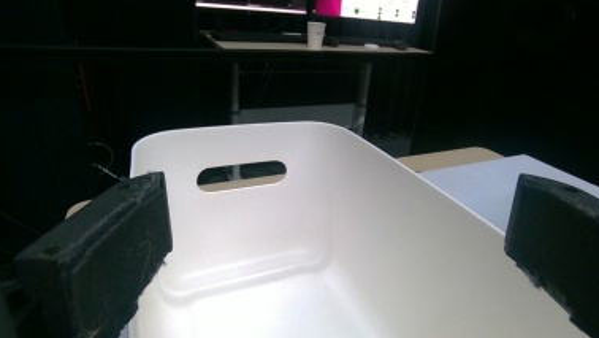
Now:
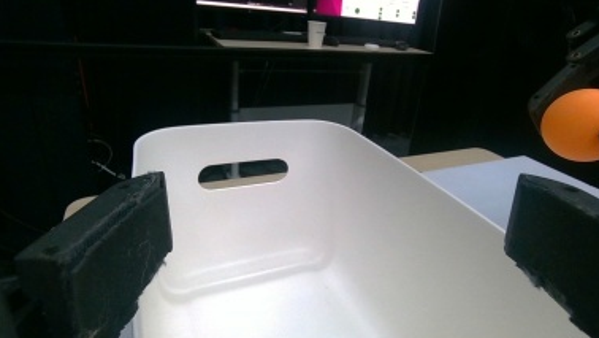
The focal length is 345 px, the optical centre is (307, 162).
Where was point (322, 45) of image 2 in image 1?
[321, 45]
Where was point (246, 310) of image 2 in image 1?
[246, 311]
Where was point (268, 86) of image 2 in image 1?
[268, 87]
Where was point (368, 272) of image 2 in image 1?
[368, 272]
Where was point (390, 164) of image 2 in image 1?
[388, 165]
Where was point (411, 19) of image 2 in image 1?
[410, 19]
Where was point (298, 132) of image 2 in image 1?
[297, 133]
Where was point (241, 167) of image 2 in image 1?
[242, 168]
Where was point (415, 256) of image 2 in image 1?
[414, 256]
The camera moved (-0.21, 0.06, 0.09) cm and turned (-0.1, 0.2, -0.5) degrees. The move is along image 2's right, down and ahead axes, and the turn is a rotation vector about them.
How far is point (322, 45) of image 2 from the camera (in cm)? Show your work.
In image 1: (321, 45)
Lens distortion: small
Without the rotation = (321, 45) rotated by (0.1, -0.2, 0.5) degrees = (321, 44)
Parallax in x = 321 - 322 = -1 px, too small to triangulate
Depth: about 166.9 cm
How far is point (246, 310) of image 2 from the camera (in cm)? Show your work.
In image 1: (246, 311)
Lens distortion: small
Without the rotation = (246, 311) rotated by (0.1, -0.2, 0.5) degrees = (244, 310)
Parallax in x = 244 - 246 = -2 px, too small to triangulate
Depth: about 31.4 cm
